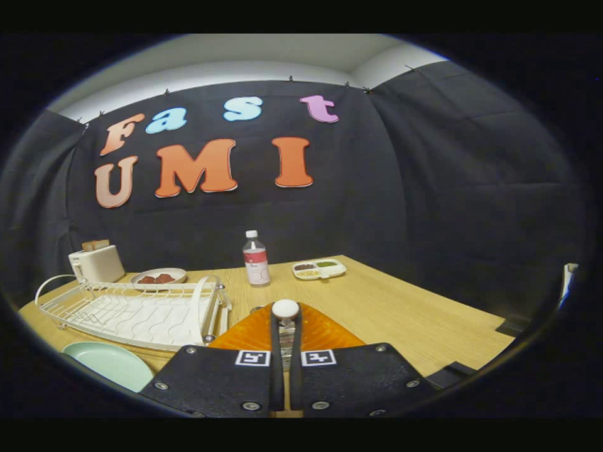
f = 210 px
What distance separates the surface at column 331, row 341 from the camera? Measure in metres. ~0.082 m
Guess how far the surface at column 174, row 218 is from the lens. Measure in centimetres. ~68.1 cm
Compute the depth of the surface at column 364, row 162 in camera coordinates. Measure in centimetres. ~84.4 cm
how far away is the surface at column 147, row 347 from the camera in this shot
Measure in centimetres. ~17.6 cm
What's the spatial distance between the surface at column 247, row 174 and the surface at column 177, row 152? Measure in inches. ~12.9 in
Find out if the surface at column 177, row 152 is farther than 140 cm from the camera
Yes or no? no
